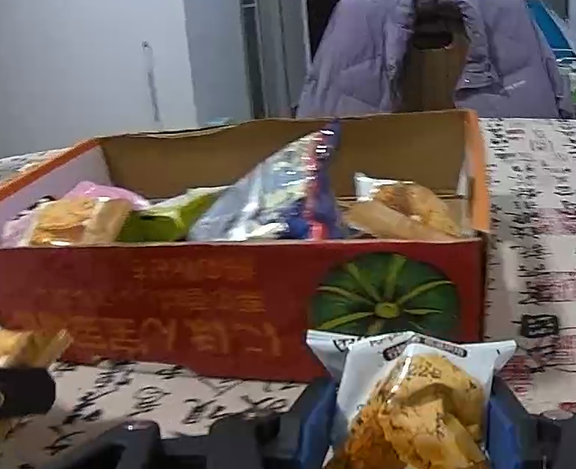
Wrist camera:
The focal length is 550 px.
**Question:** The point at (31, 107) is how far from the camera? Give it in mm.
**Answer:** 3122 millimeters

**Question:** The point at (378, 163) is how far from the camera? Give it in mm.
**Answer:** 415 millimeters

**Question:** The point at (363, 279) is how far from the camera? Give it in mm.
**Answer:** 204 millimeters

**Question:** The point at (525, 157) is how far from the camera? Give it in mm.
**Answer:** 493 millimeters

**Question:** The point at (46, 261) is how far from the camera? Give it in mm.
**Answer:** 246 millimeters

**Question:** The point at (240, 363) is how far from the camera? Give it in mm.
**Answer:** 241 millimeters

